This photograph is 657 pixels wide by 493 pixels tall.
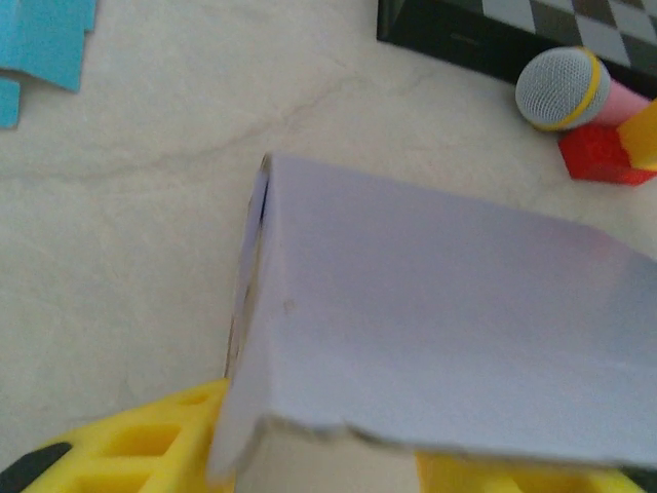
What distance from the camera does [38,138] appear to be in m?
0.187

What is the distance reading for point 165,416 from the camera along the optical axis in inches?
2.84

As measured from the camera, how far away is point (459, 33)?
0.892ft

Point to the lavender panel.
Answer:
(431,309)

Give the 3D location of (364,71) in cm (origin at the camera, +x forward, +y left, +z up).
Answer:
(26.7, -2.8, 11.7)

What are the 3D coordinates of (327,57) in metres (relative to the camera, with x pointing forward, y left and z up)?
(0.263, -0.003, 0.125)

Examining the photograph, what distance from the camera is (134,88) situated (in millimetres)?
213

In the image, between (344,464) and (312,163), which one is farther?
(312,163)

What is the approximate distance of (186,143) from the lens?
0.680ft

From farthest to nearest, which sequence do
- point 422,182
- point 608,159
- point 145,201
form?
point 608,159 → point 422,182 → point 145,201

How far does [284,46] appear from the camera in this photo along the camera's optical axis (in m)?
0.256

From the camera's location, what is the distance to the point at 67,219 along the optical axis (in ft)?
0.575

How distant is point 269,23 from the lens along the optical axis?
26.1 cm

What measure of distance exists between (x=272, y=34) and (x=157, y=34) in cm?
7.0

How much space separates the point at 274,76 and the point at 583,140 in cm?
21.1

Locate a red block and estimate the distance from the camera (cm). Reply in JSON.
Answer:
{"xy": [601, 154], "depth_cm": 26.6}

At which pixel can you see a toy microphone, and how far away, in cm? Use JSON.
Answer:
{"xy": [559, 89], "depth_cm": 25.3}

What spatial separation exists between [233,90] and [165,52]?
4.4 centimetres

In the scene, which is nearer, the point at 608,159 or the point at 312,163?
the point at 312,163

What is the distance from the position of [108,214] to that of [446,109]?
21.7 cm
